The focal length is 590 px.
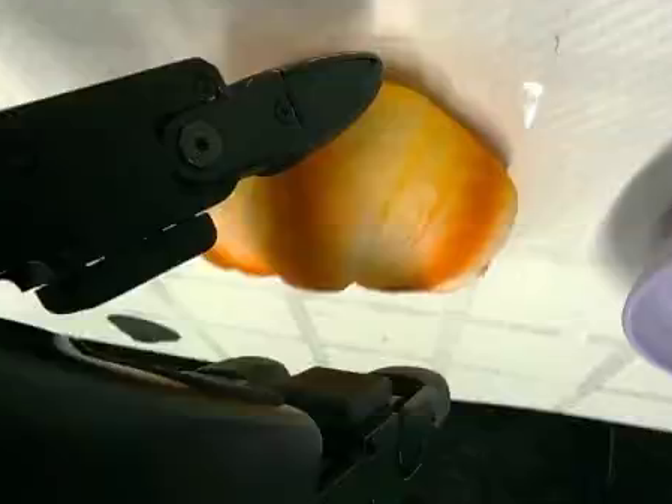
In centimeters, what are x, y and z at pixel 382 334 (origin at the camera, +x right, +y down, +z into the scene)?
(2.8, 5.0, 35.1)

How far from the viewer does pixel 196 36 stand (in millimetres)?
148

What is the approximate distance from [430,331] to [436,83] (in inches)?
7.95

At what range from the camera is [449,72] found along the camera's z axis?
14.1cm

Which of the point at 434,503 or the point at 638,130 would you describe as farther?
the point at 434,503

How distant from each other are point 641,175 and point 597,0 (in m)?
0.063

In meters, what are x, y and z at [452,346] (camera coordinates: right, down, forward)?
(0.068, 0.056, 0.344)

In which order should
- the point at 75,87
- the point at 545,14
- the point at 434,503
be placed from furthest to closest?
1. the point at 434,503
2. the point at 75,87
3. the point at 545,14

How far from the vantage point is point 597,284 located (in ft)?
0.753

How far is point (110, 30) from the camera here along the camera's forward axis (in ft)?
0.501

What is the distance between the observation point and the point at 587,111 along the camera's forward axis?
0.469ft

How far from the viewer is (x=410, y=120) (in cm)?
13.8

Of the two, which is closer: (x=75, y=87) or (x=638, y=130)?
(x=638, y=130)

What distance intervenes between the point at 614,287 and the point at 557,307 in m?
0.034

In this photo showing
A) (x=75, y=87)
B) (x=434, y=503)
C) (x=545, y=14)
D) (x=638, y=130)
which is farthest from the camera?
(x=434, y=503)

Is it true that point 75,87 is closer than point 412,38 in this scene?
No

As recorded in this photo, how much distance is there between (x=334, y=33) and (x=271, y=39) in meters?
0.017

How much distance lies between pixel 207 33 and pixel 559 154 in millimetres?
97

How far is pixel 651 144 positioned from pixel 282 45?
0.096m

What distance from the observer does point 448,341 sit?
340mm

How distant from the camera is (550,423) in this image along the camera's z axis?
2.330 feet

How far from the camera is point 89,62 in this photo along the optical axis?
166 millimetres

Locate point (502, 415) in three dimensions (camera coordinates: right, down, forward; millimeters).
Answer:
(207, 204, 724)
